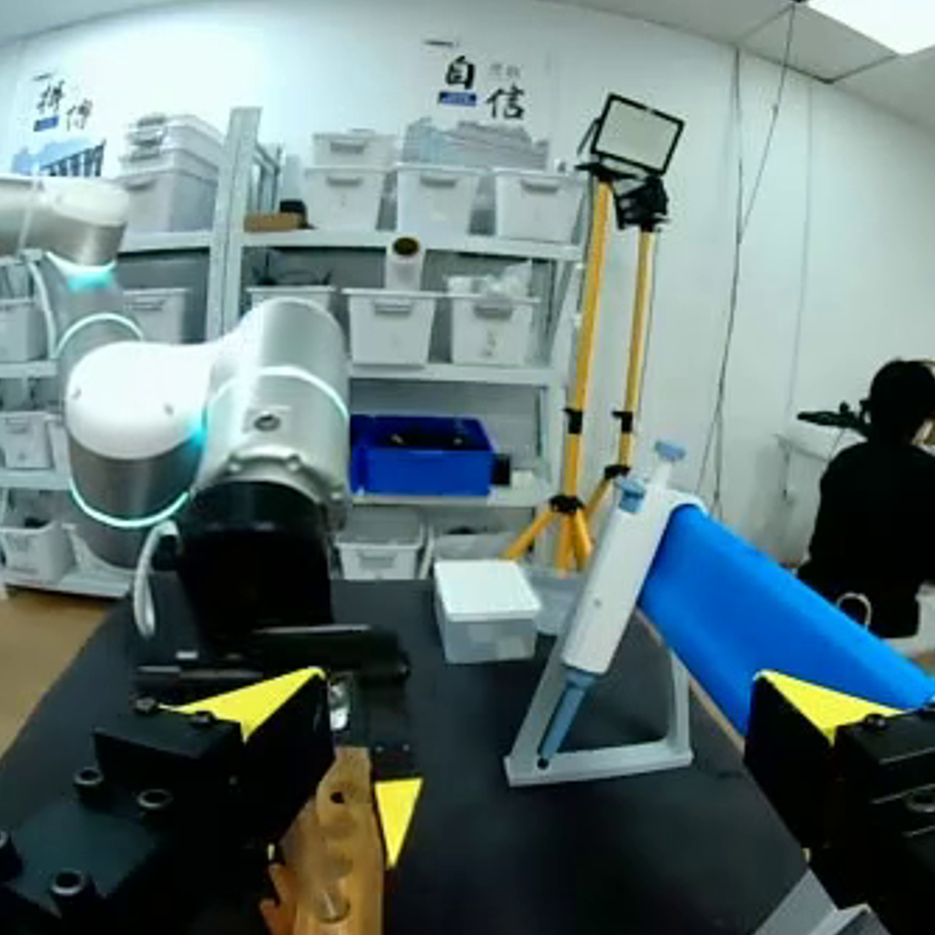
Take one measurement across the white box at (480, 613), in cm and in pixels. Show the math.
Physical size ≈ 10.8 cm
Endpoints: (438, 613), (538, 613)
Size in the image = 538 − 438 = 100 px
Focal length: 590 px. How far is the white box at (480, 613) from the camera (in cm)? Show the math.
Distance = focal length × physical size / size in the image = 590 × 10.8 / 100 = 63.7 cm
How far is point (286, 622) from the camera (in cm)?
24.5
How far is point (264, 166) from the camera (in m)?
1.842
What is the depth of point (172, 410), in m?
0.330
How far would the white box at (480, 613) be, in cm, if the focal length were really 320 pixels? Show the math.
Distance = focal length × physical size / size in the image = 320 × 10.8 / 100 = 34.6 cm
